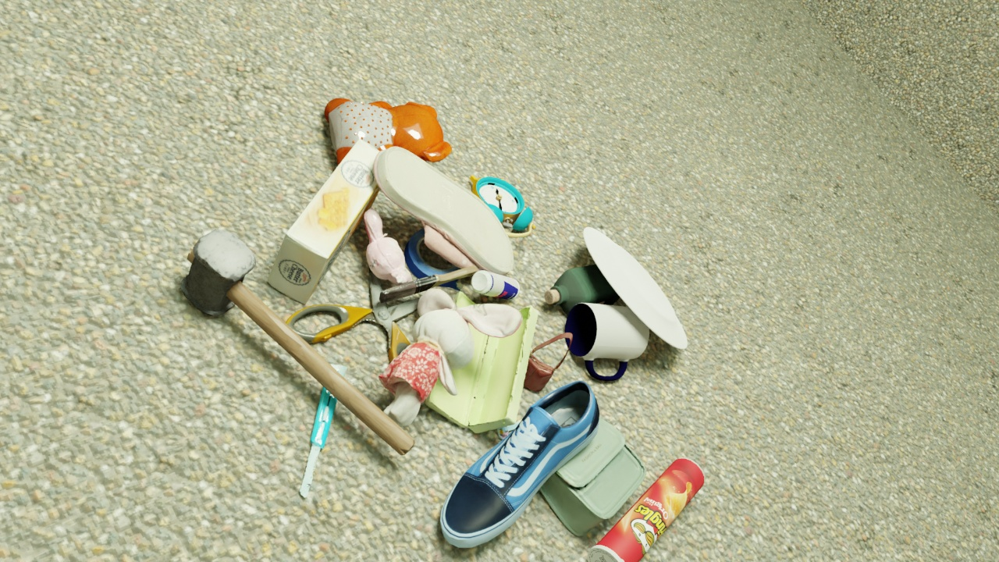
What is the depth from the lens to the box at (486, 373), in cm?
93.9
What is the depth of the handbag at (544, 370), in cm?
94.4
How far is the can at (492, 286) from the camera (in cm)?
100.7
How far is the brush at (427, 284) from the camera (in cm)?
94.7
